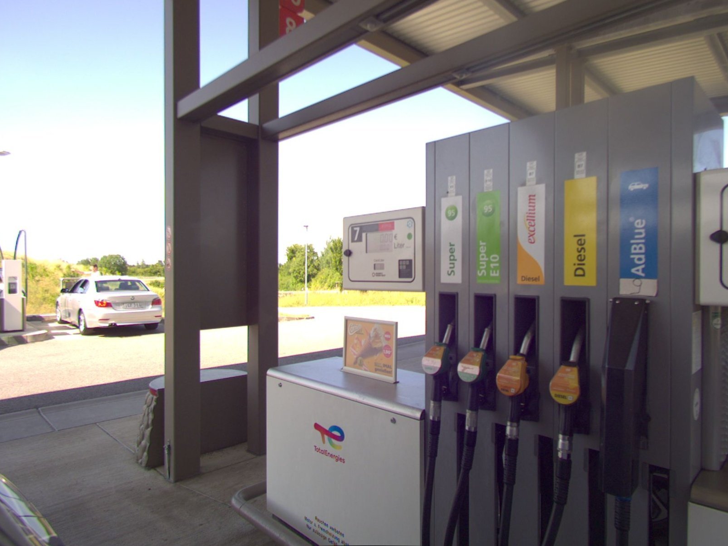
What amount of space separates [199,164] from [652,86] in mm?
3066

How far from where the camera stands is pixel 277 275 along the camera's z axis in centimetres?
388

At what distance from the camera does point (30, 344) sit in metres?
10.2

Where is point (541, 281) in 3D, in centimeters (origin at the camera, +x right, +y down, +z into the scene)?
(54, 2, 137)

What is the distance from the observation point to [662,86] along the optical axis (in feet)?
3.81

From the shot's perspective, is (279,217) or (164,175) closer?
(164,175)

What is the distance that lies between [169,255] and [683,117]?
3111 mm

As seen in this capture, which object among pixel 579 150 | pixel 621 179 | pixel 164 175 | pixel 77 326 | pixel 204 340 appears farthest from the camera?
pixel 77 326

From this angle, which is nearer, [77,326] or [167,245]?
[167,245]

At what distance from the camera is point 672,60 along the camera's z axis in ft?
3.75

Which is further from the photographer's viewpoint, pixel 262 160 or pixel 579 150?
pixel 262 160

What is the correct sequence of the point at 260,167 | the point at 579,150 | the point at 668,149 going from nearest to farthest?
1. the point at 668,149
2. the point at 579,150
3. the point at 260,167

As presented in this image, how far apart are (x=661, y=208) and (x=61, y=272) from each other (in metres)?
61.3

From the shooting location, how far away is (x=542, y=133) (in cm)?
140

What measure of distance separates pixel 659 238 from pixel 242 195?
3318 mm

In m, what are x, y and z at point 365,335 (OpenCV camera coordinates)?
(0.04, 1.53, 11.48)

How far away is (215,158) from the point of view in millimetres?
3723

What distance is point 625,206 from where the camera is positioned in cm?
126

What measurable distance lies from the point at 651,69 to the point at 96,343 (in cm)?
1191

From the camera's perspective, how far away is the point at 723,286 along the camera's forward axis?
1192 millimetres

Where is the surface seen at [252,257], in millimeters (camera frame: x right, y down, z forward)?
(-945, -125, 3853)

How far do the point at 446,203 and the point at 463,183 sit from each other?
0.18 m

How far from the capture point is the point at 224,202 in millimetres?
3754
